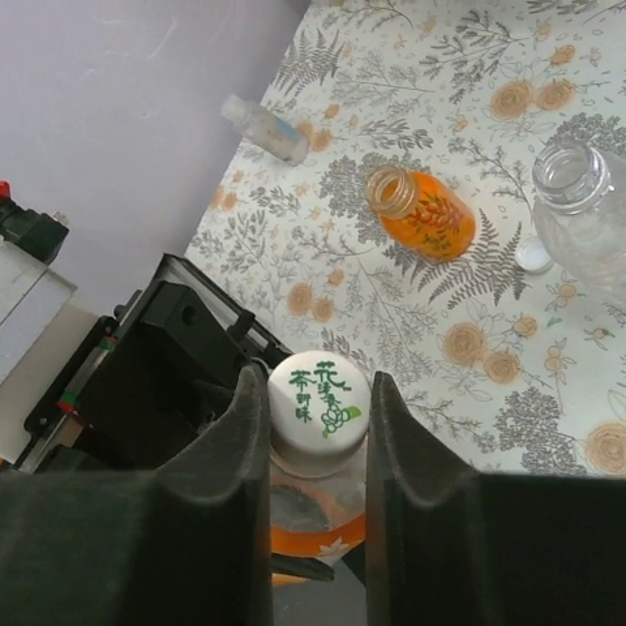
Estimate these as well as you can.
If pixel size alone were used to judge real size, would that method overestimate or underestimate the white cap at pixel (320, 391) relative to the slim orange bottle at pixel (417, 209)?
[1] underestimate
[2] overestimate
2
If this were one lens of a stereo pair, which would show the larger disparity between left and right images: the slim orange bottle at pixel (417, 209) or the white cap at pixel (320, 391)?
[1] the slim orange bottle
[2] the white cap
2
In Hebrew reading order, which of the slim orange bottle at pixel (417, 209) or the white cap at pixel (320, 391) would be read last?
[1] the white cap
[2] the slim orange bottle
1
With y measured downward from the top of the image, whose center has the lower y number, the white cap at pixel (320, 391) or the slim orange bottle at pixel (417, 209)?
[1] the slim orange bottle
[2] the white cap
1
